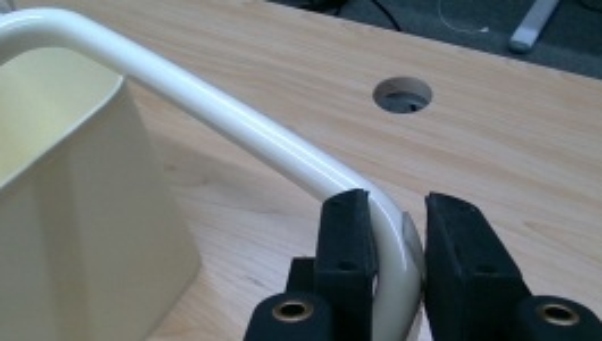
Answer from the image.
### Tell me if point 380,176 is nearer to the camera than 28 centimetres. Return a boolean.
False

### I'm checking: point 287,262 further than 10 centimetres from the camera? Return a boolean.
True

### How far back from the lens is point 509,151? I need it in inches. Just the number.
14.0

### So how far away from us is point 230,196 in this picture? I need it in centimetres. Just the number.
36.3

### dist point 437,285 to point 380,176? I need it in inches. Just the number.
10.7

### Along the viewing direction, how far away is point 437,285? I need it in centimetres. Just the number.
8.6

